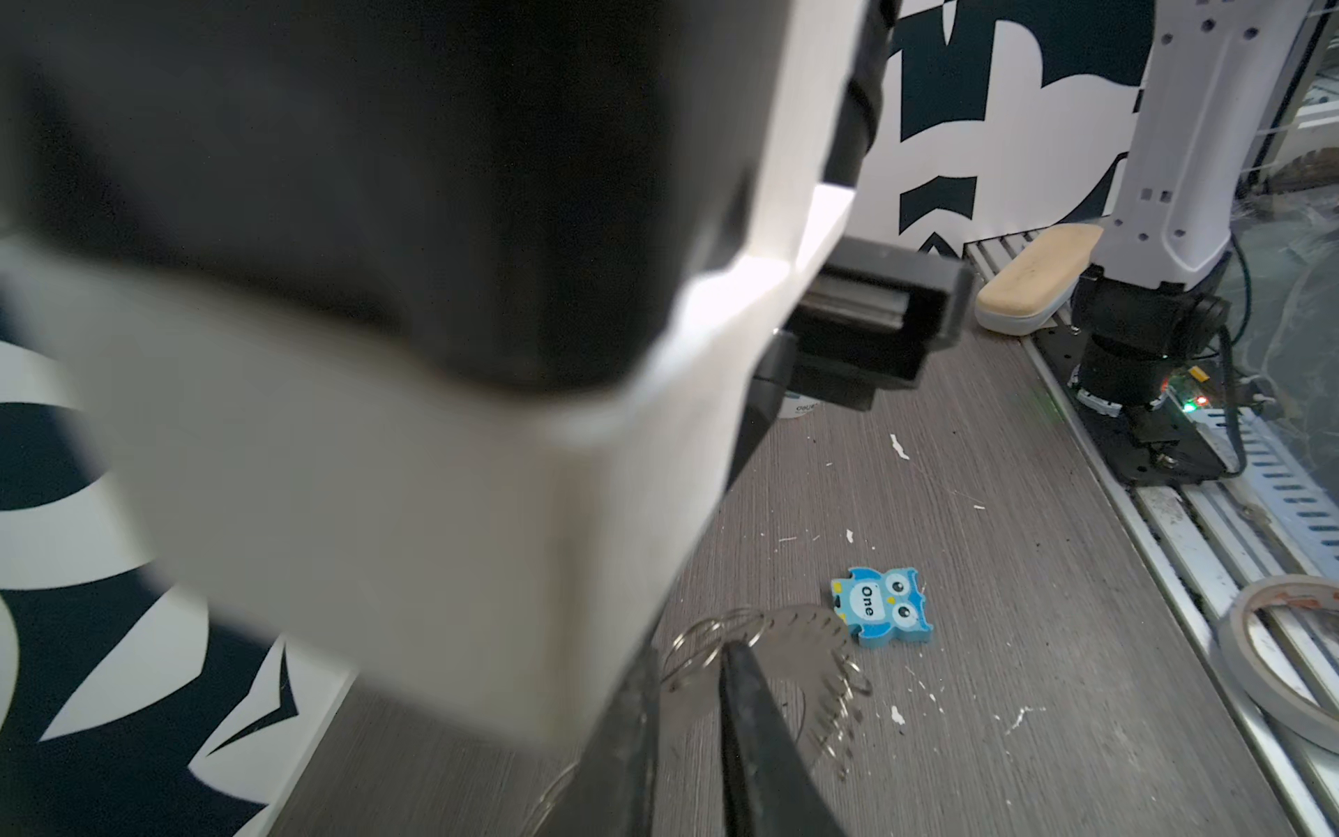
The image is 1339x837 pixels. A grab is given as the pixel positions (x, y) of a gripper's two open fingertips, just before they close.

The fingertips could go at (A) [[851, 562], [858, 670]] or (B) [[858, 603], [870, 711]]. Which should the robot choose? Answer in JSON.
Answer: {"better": "A", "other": "finger_hits_object"}

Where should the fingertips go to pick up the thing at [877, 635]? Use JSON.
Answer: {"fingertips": [[867, 565], [888, 661]]}

